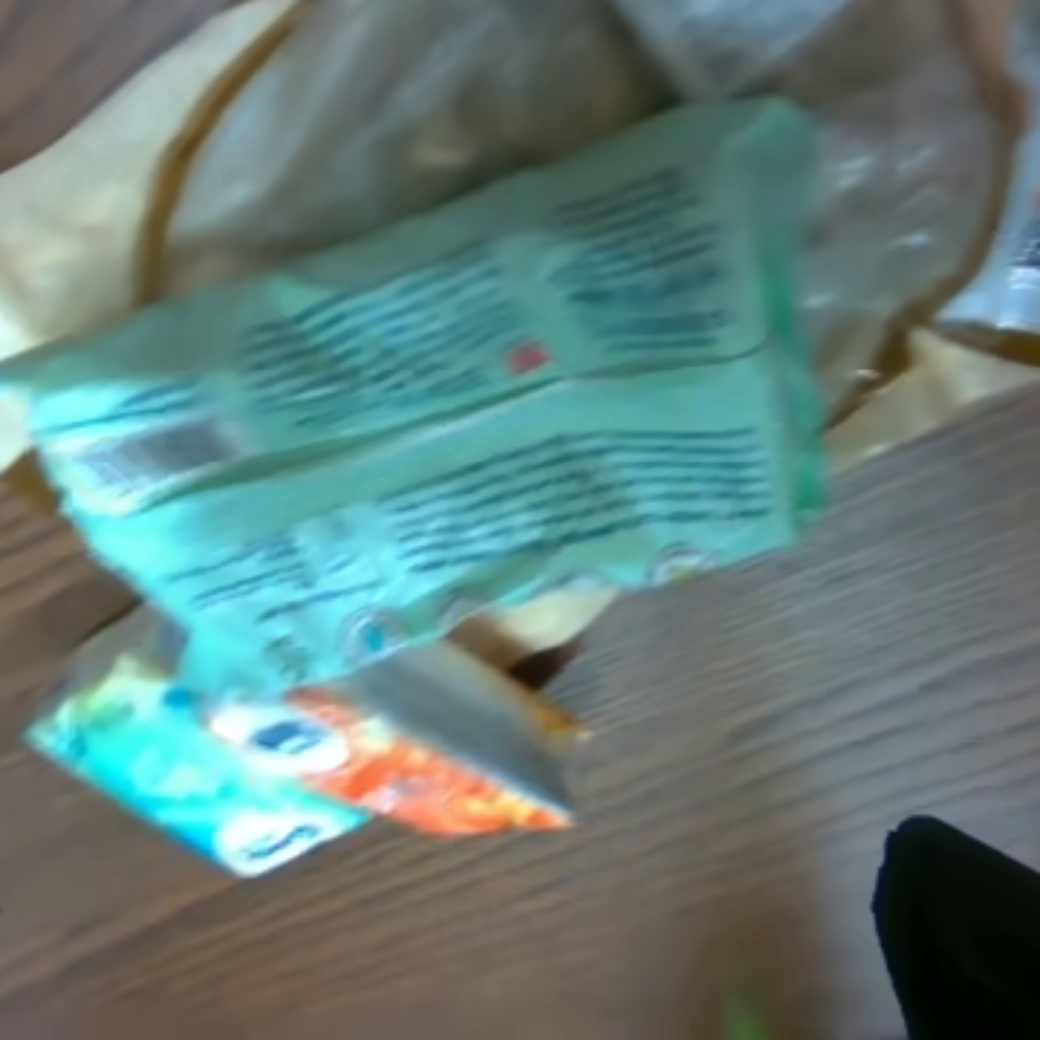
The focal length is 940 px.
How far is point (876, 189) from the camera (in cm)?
13.3
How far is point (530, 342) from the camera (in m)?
0.130
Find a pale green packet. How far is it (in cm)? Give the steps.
Location: (478, 417)
Opposite edges: (105, 562), (791, 304)
Apparent size = sqrt((791 - 105)^2 + (562 - 304)^2) = 733 px
True size: about 11.2 cm
Distance = focal length * true size / apparent size = 940 * 11.2 / 733 = 14.4 cm
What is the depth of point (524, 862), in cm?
27.5
